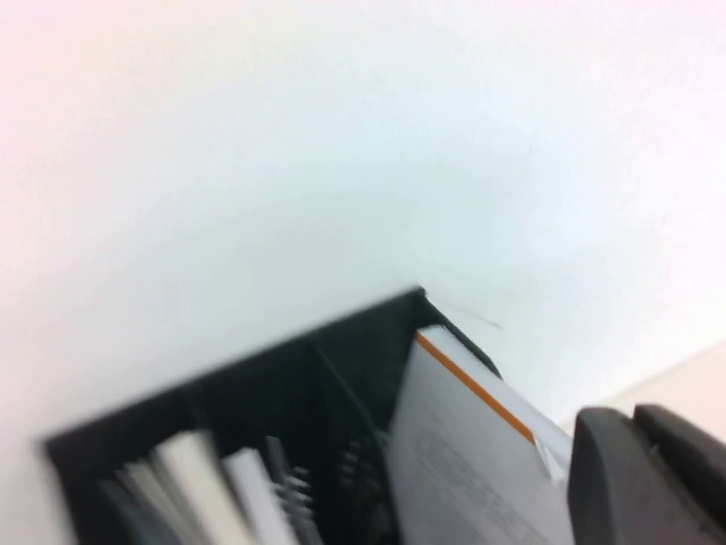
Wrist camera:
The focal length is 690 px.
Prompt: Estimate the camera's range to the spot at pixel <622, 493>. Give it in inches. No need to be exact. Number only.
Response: 3

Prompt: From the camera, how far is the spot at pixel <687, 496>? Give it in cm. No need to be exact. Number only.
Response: 8

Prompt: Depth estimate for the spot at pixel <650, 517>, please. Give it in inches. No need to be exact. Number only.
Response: 3

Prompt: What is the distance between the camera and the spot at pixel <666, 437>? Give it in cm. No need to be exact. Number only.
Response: 10

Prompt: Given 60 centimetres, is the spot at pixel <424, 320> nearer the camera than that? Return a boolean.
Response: True

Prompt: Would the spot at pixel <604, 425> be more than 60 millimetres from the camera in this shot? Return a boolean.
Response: True

